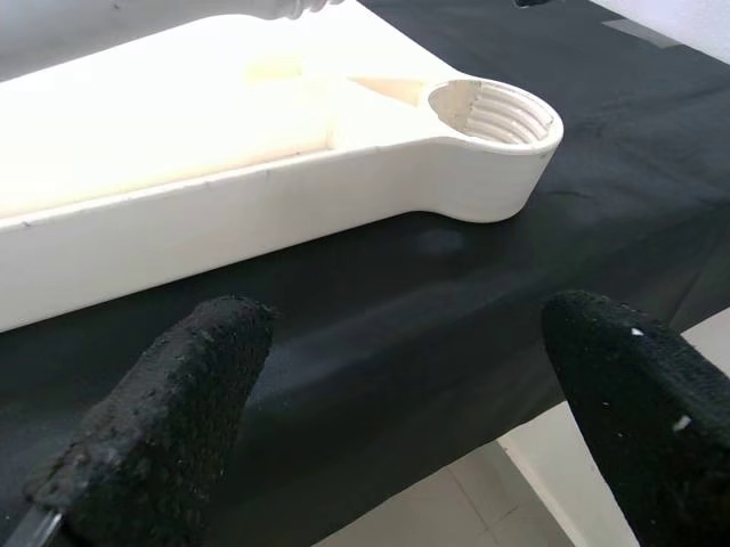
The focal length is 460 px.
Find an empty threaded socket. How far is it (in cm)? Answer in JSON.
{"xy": [493, 113], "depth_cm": 20.1}
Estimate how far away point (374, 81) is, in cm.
19.9
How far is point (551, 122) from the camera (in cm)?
18.5
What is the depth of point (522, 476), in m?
0.769
